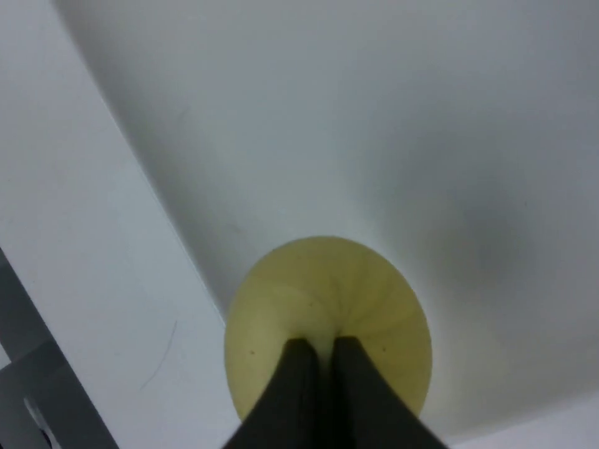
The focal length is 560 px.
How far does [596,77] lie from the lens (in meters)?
0.15

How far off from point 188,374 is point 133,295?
4.0 cm

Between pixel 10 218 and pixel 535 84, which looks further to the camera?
pixel 10 218

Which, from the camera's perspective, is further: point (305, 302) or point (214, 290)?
point (214, 290)

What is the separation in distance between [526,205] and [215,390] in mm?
136

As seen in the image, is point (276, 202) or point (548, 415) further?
point (276, 202)

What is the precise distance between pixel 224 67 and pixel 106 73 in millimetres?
53

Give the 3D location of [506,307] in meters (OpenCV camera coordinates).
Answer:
(0.063, 0.025, 0.172)

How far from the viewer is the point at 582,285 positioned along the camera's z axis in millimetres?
163

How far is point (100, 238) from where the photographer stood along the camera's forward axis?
0.772ft

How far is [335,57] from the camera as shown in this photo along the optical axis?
184 mm

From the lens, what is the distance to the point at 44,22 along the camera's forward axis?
233 millimetres

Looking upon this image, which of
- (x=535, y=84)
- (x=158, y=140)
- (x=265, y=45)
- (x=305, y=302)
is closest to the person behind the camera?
(x=305, y=302)

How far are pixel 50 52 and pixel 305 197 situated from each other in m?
0.13

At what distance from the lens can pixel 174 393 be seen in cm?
23.4

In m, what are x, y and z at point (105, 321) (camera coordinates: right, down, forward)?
(-0.083, 0.042, 0.242)

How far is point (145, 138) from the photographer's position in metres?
0.22

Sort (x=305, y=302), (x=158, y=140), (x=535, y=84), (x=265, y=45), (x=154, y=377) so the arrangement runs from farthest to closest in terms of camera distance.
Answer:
(x=154, y=377)
(x=158, y=140)
(x=265, y=45)
(x=535, y=84)
(x=305, y=302)

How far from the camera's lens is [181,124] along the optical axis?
211mm

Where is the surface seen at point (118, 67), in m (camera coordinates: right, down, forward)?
(-0.069, -0.060, 0.219)

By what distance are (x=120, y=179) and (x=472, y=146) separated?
0.444ft

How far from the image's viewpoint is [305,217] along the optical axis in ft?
0.64

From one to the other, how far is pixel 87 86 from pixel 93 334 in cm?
10.5
